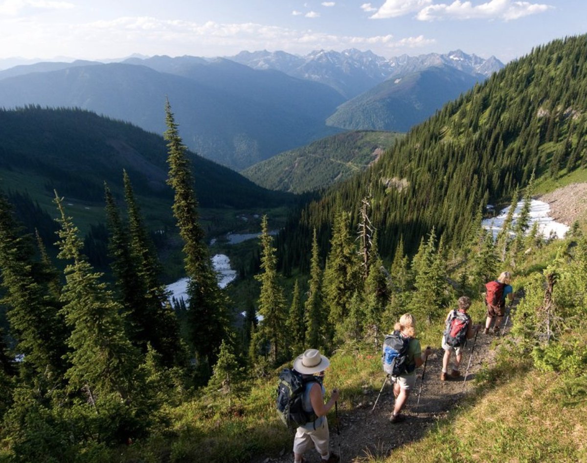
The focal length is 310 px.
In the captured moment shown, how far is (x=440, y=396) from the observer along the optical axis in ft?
29.2

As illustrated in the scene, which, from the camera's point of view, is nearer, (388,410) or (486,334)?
(388,410)

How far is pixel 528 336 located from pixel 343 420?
18.1 ft

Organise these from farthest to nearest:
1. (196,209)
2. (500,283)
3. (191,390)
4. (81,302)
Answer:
(196,209) → (191,390) → (81,302) → (500,283)

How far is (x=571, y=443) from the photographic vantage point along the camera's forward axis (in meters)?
5.36

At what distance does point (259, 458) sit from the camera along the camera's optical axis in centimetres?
785

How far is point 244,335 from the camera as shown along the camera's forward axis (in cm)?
5556

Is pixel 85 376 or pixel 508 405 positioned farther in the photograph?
pixel 85 376

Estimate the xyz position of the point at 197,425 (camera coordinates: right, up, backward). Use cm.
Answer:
(-334, -673, -1077)

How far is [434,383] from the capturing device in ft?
31.5

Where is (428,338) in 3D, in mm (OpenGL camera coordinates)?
(5801, -4622, -13359)

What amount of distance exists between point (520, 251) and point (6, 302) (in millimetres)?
42980

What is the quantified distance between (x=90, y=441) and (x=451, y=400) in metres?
9.67

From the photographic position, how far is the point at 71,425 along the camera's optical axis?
8.20m

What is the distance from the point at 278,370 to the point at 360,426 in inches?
569

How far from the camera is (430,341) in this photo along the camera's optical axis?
13023 mm

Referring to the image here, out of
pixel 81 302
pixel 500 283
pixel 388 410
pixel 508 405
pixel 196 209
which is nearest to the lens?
pixel 508 405

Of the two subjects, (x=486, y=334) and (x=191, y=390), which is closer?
(x=486, y=334)

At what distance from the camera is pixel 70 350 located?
20.5 metres

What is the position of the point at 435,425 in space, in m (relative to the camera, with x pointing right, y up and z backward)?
(3.41, -4.65, -7.44)

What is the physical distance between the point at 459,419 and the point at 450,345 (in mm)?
2338

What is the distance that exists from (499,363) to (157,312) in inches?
906

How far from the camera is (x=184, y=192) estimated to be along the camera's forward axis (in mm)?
21375
